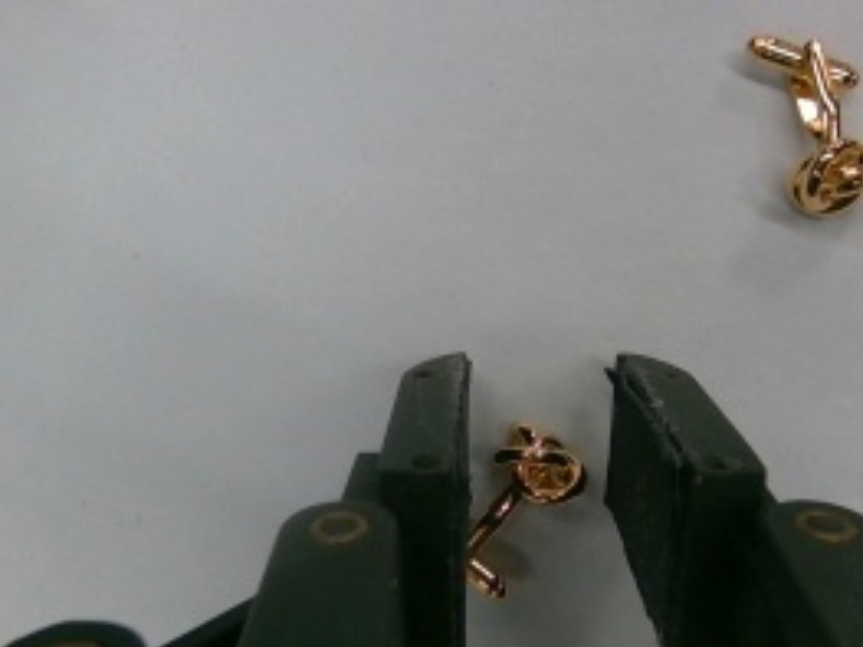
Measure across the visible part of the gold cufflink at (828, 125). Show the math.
Physical size ~ 2.4 cm
Opposite edges: (806, 44), (849, 202)
Size in pixels = sqrt((849 - 806)**2 + (202 - 44)**2) = 164 px
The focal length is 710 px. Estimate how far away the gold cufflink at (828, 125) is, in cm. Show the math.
Depth = focal length * physical size / size in pixels = 710 * 2.4 / 164 = 10.4 cm
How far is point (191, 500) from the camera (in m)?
0.11
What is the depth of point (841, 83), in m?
0.10
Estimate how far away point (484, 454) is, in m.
0.11
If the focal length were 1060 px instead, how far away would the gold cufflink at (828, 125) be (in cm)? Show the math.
Depth = focal length * physical size / size in pixels = 1060 * 2.4 / 164 = 15.5 cm
